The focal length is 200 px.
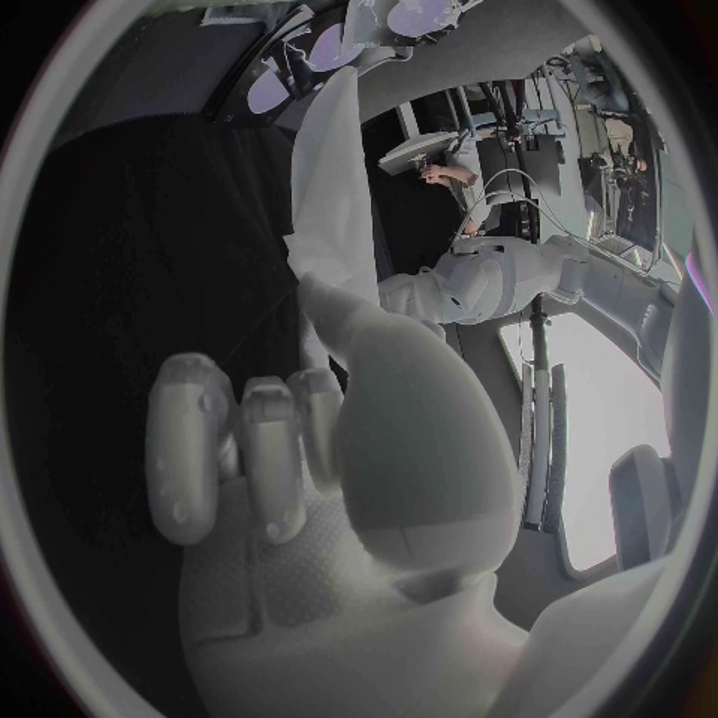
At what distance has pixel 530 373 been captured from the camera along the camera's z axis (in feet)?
1.552

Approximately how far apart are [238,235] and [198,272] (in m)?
0.174

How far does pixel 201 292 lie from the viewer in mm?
413

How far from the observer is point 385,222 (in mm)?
1951

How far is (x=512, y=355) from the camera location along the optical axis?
5.348ft

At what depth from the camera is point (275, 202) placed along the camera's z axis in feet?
2.195

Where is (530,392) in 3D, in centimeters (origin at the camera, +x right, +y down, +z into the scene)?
(52.1, 8.0, 45.6)

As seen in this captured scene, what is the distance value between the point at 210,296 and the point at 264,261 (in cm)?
23.0

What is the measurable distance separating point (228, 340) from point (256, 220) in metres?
0.348

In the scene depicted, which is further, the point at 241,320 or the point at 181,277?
the point at 241,320

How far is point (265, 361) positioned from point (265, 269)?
246mm

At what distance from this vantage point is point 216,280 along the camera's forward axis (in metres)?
0.452

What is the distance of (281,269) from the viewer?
0.685 meters

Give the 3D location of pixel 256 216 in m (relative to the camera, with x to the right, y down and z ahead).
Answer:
(-0.330, -0.390, 0.576)

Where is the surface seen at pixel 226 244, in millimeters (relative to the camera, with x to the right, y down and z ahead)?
(-365, -264, 478)

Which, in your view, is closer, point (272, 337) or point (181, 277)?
point (181, 277)

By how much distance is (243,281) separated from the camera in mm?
532

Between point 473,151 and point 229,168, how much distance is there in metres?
1.440

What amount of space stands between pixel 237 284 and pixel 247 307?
6.3 cm

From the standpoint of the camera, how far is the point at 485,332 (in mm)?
1942
